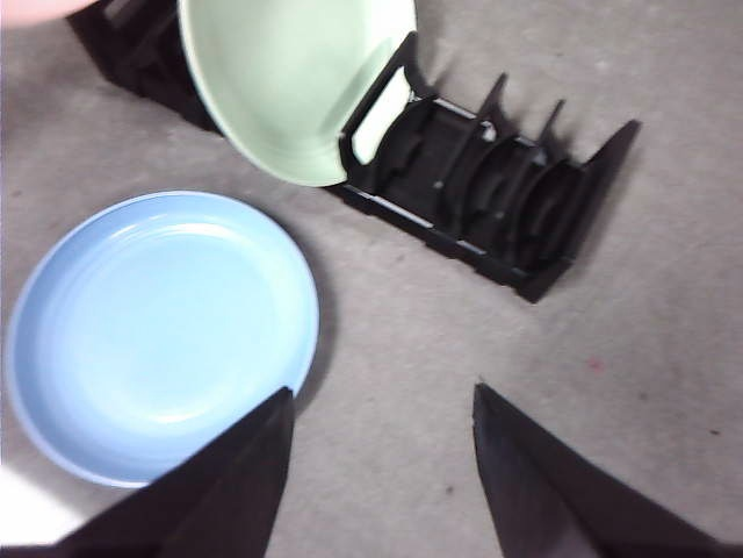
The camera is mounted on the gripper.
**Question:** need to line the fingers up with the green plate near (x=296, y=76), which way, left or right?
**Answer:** left

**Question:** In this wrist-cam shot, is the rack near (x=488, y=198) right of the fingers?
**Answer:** yes

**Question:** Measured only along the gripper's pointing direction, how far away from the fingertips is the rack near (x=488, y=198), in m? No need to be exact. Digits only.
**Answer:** 0.29

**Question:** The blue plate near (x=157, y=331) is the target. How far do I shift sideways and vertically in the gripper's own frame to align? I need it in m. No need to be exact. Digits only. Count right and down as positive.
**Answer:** -0.16, 0.09

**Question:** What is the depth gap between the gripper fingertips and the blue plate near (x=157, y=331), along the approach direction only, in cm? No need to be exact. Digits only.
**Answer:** 22

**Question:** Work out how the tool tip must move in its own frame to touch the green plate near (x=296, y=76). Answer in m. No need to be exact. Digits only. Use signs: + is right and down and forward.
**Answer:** -0.06, -0.07, 0.30

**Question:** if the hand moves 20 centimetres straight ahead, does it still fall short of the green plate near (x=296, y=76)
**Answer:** yes

